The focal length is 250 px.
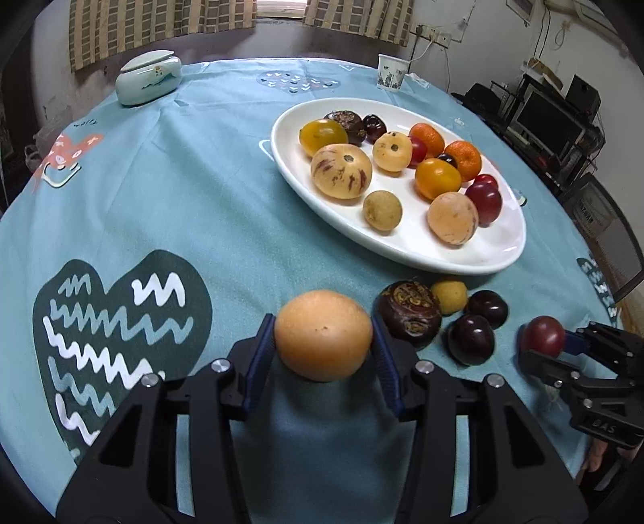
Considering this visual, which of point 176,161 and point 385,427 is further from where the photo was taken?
point 176,161

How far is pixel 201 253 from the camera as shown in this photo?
0.143 meters

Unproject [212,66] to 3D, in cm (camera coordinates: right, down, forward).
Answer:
(-26.1, -45.1, 41.9)

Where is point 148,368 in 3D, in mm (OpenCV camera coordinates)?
(-90, 59, 96)

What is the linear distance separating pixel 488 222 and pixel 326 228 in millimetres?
156

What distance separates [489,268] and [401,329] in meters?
0.074

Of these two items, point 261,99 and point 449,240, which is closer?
point 449,240

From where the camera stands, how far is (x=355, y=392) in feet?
0.360

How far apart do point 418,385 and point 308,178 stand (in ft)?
0.531

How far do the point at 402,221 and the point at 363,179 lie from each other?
0.046 meters

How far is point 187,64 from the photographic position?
0.710 metres

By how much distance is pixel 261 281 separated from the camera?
0.457ft

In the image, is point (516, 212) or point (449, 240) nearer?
point (449, 240)

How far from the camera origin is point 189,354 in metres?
0.107

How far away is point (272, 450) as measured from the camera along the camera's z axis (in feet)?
0.284

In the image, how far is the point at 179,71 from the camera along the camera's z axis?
1.011 ft

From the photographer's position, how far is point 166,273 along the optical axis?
0.130 m

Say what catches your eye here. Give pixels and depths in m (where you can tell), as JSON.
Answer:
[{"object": "tan fruit", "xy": [323, 335], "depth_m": 0.098}, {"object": "white plate", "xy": [403, 246]}]
